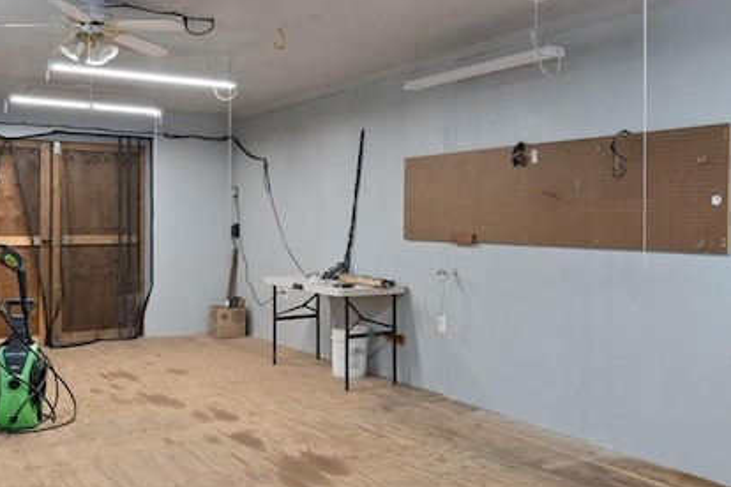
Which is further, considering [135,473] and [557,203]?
[557,203]

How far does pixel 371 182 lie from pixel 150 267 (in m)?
3.02

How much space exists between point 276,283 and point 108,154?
2.80 m

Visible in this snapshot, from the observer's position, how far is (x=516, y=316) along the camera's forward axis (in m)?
4.63

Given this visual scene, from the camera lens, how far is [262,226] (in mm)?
7528

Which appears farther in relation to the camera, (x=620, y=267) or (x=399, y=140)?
(x=399, y=140)

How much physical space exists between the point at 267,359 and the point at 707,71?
437 cm

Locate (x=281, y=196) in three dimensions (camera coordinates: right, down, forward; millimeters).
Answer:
(-877, -489, 7167)

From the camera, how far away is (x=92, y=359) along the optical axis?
6407mm

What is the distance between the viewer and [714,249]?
3.57 metres

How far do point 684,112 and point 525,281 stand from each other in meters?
1.43

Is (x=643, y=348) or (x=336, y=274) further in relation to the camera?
(x=336, y=274)

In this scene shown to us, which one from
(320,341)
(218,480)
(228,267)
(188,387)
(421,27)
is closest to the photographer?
(218,480)

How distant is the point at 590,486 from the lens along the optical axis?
3.50 m

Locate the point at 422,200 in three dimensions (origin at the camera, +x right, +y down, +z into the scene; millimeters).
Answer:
(437, -336, 5365)

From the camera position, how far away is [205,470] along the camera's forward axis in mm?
3629

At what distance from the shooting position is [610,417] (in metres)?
4.07

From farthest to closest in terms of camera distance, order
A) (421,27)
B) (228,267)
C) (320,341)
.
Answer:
(228,267), (320,341), (421,27)

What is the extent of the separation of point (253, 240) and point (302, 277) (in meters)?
1.33

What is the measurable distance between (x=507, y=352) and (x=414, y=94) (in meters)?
2.11

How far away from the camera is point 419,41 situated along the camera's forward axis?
4.60m

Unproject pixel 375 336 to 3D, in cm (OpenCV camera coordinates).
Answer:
(7, 76, 578)

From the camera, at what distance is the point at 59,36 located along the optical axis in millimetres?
4392
